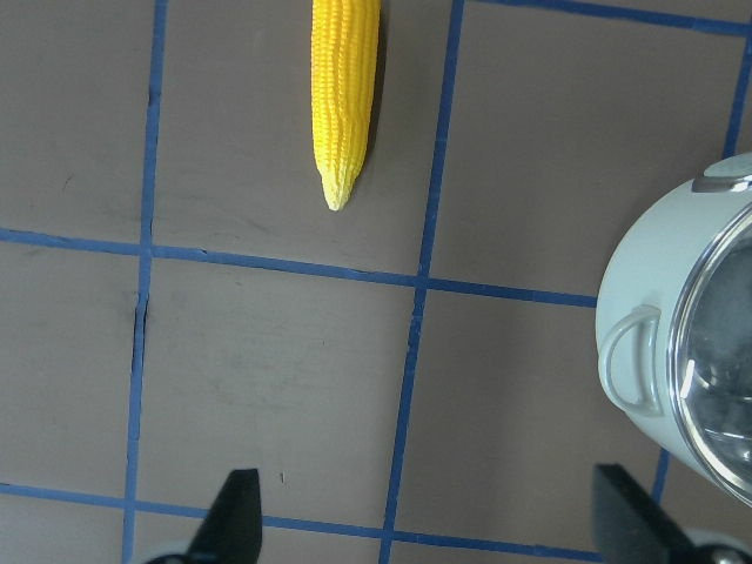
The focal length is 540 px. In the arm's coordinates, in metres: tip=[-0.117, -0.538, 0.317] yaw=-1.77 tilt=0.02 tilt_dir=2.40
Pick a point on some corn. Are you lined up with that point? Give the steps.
Corn: pixel (343, 84)
Where the gripper would land: (397, 304)
Offset right in the picture ~ -0.041 m
Offset up in the picture ~ 0.175 m
Picture right, in the arm's axes = (cos(yaw), sin(yaw)) = (cos(-1.77), sin(-1.77)) = (-0.198, -0.980)
Picture up, in the arm's axes = (-sin(yaw), cos(yaw)) = (0.980, -0.198)
Move = offset right * picture right + offset up * picture up = -0.041 * (-0.198, -0.980) + 0.175 * (0.980, -0.198) = (0.180, 0.006) m
New position = tip + move = (-0.117, -0.538) + (0.180, 0.006) = (0.063, -0.532) m
Length of the move = sqrt(0.180**2 + 0.006**2) = 0.180 m
Lined up (within 0.02 m)? 0.180 >= 0.02, so no
